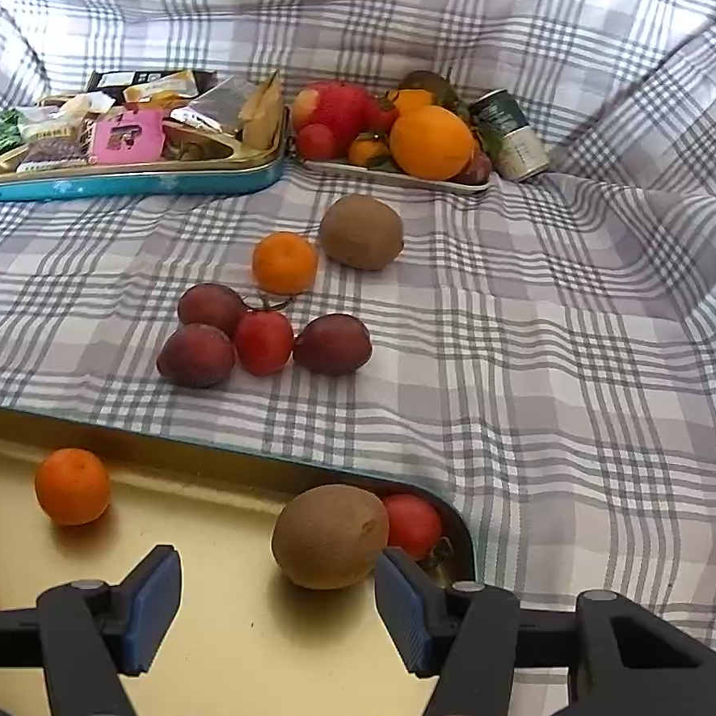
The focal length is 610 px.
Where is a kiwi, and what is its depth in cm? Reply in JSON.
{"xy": [333, 532], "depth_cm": 26.1}
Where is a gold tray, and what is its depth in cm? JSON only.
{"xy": [257, 649], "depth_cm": 26.3}
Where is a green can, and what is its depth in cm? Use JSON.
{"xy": [512, 145], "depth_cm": 53.7}
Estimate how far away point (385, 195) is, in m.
0.50
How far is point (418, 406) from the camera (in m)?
0.34
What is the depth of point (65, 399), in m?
0.34
